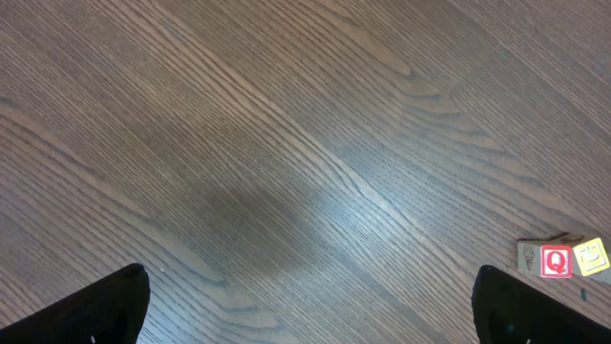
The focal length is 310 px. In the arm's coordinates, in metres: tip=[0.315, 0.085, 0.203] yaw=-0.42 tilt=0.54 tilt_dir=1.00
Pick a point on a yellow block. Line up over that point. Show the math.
Yellow block: at (590, 254)
Spot straight below the gripper: (286, 224)
Offset right in the picture ≈ 0.289 m
Offset up in the picture ≈ -0.025 m
Picture right, in the arm's axes = (cos(yaw), sin(yaw)) = (cos(-0.42), sin(-0.42)) = (0.913, -0.408)
Picture up, in the arm's axes = (-sin(yaw), cos(yaw)) = (0.408, 0.913)
Move = offset right * picture right + offset up * picture up = 0.289 * (0.913, -0.408) + (-0.025) * (0.408, 0.913) = (0.254, -0.141) m
Goal = tip + move = (0.315, 0.085) + (0.254, -0.141) = (0.569, -0.056) m
Length of the move = sqrt(0.254^2 + (-0.141)^2) = 0.291 m
Lined up already (within 0.02 m)? 0.291 >= 0.02, so no
